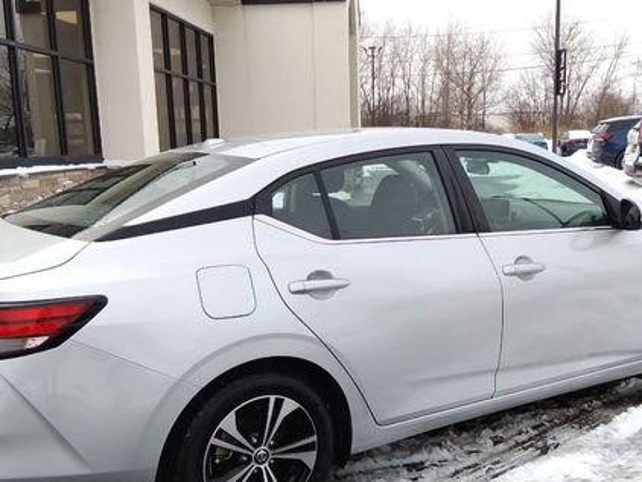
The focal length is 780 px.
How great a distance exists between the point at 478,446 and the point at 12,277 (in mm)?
2283

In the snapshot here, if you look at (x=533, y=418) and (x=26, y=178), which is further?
(x=26, y=178)

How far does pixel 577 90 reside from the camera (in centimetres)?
5952

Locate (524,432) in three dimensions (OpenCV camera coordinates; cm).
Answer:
(103, 97, 386)

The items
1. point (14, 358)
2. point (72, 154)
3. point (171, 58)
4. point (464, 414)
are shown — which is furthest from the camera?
point (171, 58)

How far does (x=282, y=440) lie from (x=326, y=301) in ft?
1.86

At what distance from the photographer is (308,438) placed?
3.01 metres

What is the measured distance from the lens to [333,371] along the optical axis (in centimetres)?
300

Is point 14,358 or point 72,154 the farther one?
point 72,154

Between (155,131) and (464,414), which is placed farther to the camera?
(155,131)

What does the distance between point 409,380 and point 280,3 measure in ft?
42.4

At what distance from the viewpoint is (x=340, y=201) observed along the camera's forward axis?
3239 mm

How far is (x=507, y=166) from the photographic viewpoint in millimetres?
3766

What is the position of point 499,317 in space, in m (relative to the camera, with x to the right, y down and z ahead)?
(0.80, 0.34, 3.43)

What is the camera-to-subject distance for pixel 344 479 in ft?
11.4

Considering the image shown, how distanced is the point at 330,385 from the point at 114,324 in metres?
0.93

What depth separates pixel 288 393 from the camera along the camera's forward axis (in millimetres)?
2922

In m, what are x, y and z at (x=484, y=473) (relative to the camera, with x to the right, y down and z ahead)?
(0.73, 1.04, 3.42)

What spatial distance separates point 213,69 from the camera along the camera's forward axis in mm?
15513

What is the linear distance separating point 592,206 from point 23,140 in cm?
691

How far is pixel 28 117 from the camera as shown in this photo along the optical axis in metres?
9.05

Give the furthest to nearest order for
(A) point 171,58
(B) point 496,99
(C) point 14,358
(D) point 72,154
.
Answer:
(B) point 496,99
(A) point 171,58
(D) point 72,154
(C) point 14,358

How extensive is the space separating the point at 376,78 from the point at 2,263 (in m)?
53.8
